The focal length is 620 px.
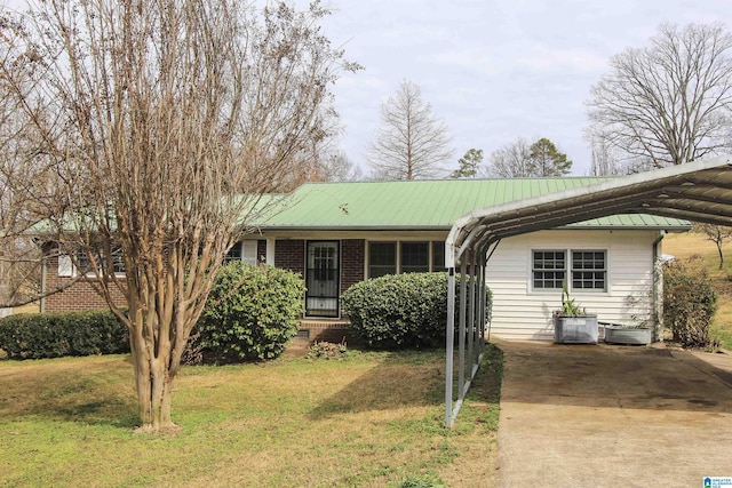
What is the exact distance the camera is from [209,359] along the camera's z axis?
13.2 metres

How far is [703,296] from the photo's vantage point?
13547 millimetres

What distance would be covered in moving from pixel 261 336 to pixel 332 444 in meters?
5.88

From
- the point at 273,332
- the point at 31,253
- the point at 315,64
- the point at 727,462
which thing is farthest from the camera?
the point at 273,332

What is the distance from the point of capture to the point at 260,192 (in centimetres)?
826

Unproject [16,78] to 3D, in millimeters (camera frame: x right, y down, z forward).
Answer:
(-3893, -1848, 6914)

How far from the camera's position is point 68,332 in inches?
565

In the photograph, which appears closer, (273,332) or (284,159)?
(284,159)

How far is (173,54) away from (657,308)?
1199cm

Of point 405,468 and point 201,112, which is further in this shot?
point 201,112

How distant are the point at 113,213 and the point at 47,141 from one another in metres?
1.03

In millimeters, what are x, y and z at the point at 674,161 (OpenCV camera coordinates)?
(19343, -5168, 38938)

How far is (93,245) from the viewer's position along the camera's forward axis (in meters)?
7.40

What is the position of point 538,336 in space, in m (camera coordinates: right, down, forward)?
(4.13, 2.22, 14.90)

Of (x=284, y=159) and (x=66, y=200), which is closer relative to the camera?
(x=66, y=200)

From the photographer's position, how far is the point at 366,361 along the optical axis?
12328 millimetres

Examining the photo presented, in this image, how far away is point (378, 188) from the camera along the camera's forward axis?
18562 mm

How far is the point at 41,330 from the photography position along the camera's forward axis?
14.3m

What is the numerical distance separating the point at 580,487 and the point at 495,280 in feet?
32.6

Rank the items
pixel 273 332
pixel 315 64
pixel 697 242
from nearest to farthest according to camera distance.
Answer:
1. pixel 315 64
2. pixel 273 332
3. pixel 697 242

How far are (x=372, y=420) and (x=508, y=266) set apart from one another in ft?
26.7

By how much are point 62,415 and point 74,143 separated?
4.16 m

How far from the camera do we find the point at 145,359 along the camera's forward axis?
7402mm
